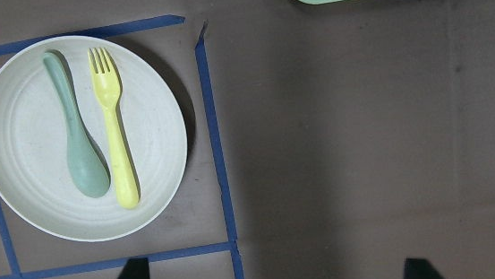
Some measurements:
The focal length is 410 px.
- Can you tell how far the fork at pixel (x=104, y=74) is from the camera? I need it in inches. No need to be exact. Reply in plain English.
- Looking through the camera, the fork at pixel (x=104, y=74) is about 16 inches away.
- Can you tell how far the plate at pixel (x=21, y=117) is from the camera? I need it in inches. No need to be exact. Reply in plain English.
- Looking through the camera, the plate at pixel (x=21, y=117) is about 17 inches away.
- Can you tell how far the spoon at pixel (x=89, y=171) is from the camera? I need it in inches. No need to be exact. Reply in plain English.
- Looking through the camera, the spoon at pixel (x=89, y=171) is about 17 inches away.
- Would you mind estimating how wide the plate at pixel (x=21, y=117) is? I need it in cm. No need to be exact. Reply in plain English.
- The plate at pixel (x=21, y=117) measures 20 centimetres across.
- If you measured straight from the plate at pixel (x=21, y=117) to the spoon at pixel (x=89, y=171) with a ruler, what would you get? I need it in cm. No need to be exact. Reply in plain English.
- The 3D distance between the plate at pixel (x=21, y=117) and the spoon at pixel (x=89, y=171) comes to 9 centimetres.
